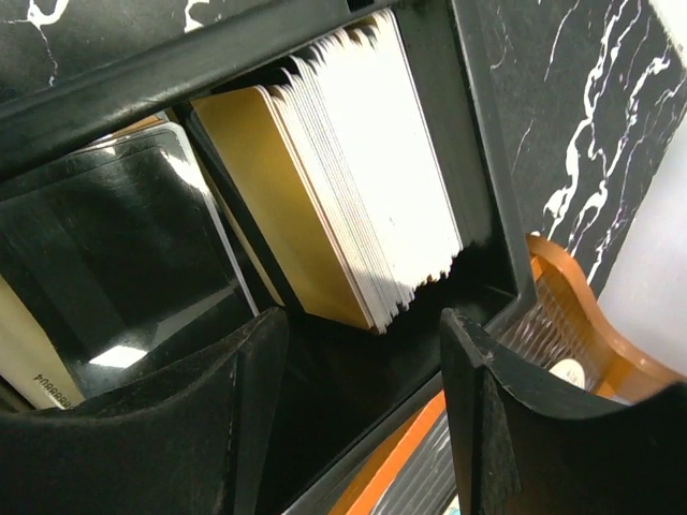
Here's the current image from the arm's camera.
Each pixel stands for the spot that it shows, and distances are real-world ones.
Next, the distance between the spot at [502, 60] and the spot at [235, 181]. Tell me briefly.
=> It's about 15.7 centimetres.
How far is the spot at [31, 370] from where the picture was taken? Tell me briefly.
=> Roughly 14.9 centimetres from the viewpoint.
Depth of the spot at [148, 247] from the viewer? Tell me briefly.
=> 15.4 centimetres or so.
I'd like the distance from the camera to the spot at [560, 450]. Tell me briefly.
=> Close to 4.7 centimetres.
how far away is the spot at [235, 181] from the camera in this shot
Tell me briefly.
=> The spot at [235, 181] sits about 15.3 centimetres away.
How far does the spot at [643, 27] lie from the point of view of this shot? Tell me briefly.
=> 28.3 centimetres, roughly.
I'd like the distance from the camera to the spot at [502, 60]. Tell me briefly.
=> The camera is 22.9 centimetres from the spot at [502, 60].
